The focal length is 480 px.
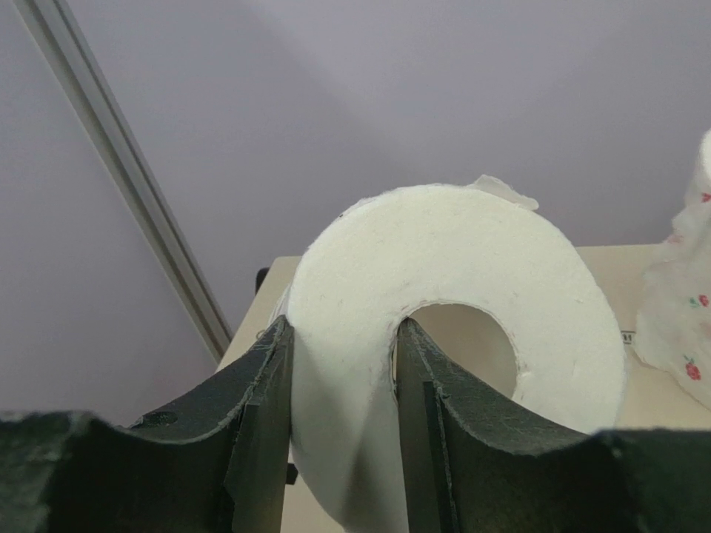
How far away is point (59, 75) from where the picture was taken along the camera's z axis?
1.541 feet

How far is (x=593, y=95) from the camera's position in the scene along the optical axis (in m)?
0.49

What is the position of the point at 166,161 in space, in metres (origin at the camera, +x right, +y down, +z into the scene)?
(-0.218, -0.121, 0.550)

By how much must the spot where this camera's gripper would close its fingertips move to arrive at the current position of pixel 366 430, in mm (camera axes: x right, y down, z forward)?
(5, 25, -18)

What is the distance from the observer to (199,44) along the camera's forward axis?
474 mm

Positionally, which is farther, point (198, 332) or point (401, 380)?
point (198, 332)

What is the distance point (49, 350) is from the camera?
1.366 feet

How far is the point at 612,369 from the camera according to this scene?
0.14 metres

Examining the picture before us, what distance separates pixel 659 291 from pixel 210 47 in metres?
0.44

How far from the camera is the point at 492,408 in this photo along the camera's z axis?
0.08 metres

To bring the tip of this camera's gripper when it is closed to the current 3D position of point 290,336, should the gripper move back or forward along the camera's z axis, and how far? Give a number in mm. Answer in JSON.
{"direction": "back", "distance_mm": 22}

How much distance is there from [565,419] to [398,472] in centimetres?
5.0

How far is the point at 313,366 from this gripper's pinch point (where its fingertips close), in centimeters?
2.2

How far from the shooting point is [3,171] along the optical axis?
0.40 metres

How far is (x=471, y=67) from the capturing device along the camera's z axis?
47.6cm

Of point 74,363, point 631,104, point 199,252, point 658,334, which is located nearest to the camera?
point 658,334

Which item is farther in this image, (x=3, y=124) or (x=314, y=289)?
(x=3, y=124)

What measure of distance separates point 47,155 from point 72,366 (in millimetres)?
198

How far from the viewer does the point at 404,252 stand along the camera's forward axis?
134mm

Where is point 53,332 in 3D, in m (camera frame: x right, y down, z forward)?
(-0.270, 0.059, 0.422)

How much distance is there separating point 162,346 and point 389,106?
0.39m

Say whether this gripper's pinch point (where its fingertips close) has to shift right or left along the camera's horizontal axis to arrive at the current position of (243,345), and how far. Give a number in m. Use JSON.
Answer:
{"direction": "left", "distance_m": 0.079}

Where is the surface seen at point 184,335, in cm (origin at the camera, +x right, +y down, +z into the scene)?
(-23.0, 9.3, 64.0)

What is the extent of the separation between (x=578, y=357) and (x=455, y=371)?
0.06 m

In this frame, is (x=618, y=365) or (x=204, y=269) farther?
(x=204, y=269)

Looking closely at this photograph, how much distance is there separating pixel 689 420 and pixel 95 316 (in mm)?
489

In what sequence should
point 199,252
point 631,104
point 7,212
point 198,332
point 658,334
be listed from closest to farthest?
point 658,334 < point 7,212 < point 631,104 < point 199,252 < point 198,332
